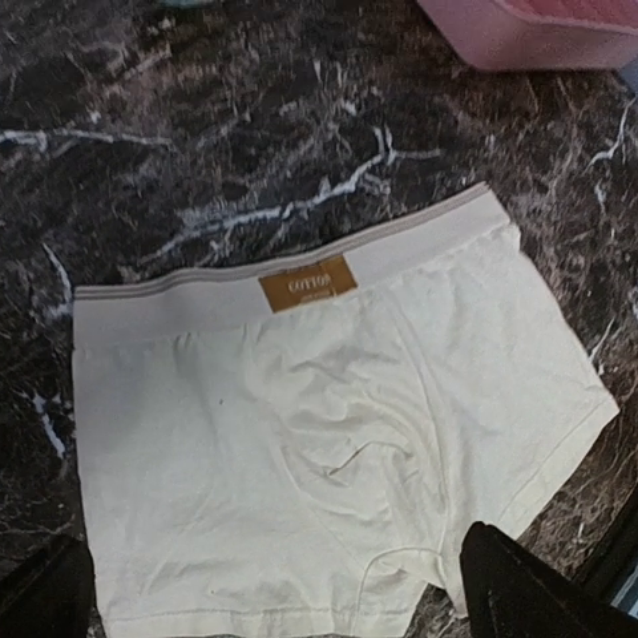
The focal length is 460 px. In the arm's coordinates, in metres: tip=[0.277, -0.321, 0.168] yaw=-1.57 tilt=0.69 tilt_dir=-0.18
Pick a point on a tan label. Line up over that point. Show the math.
Tan label: at (322, 279)
Going straight down, the gripper lands at: (237, 490)
Offset right in the picture ≈ 0.051 m
Offset up in the picture ≈ 0.121 m
Picture right, in the arm's axes = (cos(yaw), sin(yaw)) = (cos(-1.57), sin(-1.57)) = (0.001, -1.000)
Picture up, in the arm's axes = (-sin(yaw), cos(yaw)) = (1.000, 0.001)
Move = offset right * picture right + offset up * picture up = 0.051 * (0.001, -1.000) + 0.121 * (1.000, 0.001) = (0.121, -0.051) m
Target = tip + move = (0.277, -0.321) + (0.121, -0.051) = (0.398, -0.372) m
Length of the move = sqrt(0.121^2 + (-0.051)^2) = 0.131 m
Lined up already (within 0.02 m)? 0.131 >= 0.02, so no
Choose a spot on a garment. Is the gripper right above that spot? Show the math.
Garment: at (289, 468)
Going straight down, the gripper lands at: (237, 490)
Offset right in the picture ≈ 0.029 m
Offset up in the picture ≈ 0.012 m
Picture right, in the arm's axes = (cos(yaw), sin(yaw)) = (cos(-1.57), sin(-1.57)) = (0.001, -1.000)
Picture up, in the arm's axes = (-sin(yaw), cos(yaw)) = (1.000, 0.001)
Move = offset right * picture right + offset up * picture up = 0.029 * (0.001, -1.000) + 0.012 * (1.000, 0.001) = (0.012, -0.029) m
Target = tip + move = (0.277, -0.321) + (0.012, -0.029) = (0.289, -0.350) m
Length of the move = sqrt(0.012^2 + (-0.029)^2) = 0.031 m
Lined up (within 0.02 m)? 0.031 >= 0.02, so no
